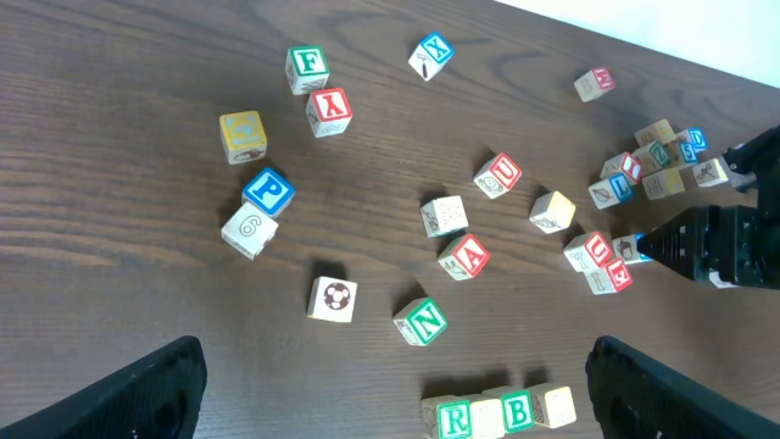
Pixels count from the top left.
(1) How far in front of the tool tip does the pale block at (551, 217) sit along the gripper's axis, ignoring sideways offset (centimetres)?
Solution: Around 29.7 centimetres to go.
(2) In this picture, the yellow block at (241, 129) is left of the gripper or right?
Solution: For the yellow block at (241, 129), it's left.
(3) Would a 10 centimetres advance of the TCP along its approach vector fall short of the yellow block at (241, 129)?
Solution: Yes.
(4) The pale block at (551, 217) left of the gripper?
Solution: No.
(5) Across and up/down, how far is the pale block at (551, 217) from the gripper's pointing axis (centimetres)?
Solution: Move the gripper 16.3 centimetres to the right and 10.5 centimetres down.
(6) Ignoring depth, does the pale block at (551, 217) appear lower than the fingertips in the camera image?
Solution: No.
